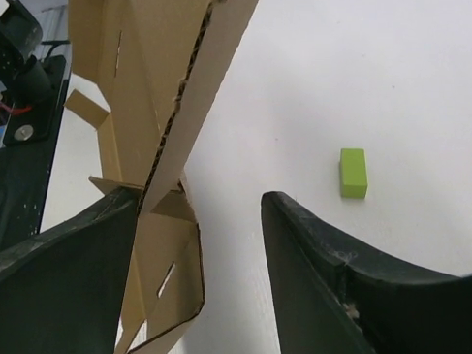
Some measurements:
<question>How far are the tips of the gripper jaws from the small yellow-green block, in inches? Reply in plain English.</question>
<answer>The small yellow-green block is 11.7 inches away.</answer>
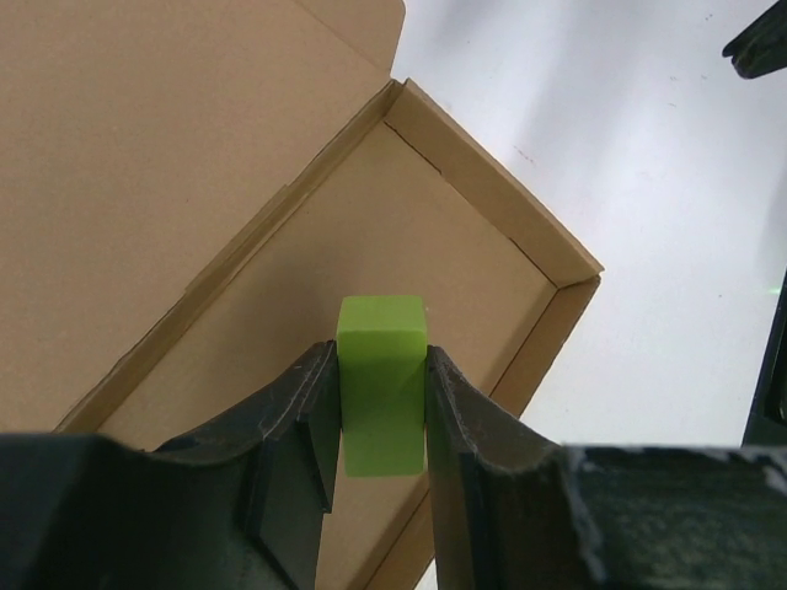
<question>How far are the tips of the gripper jaws from the box @ <219, 169>, in inches? Reply in plain English.</question>
<answer>The box @ <219, 169> is 3.9 inches away.</answer>
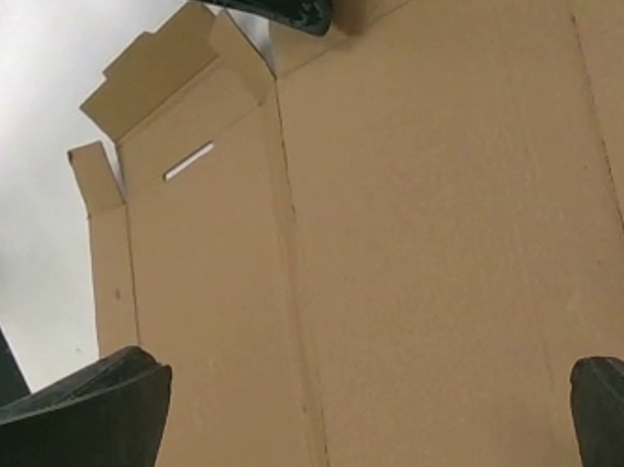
<question>How far are the tips of the gripper jaws from the cardboard @ <468, 198>, in inches? Reply in plain English.</question>
<answer>The cardboard @ <468, 198> is 4.8 inches away.</answer>
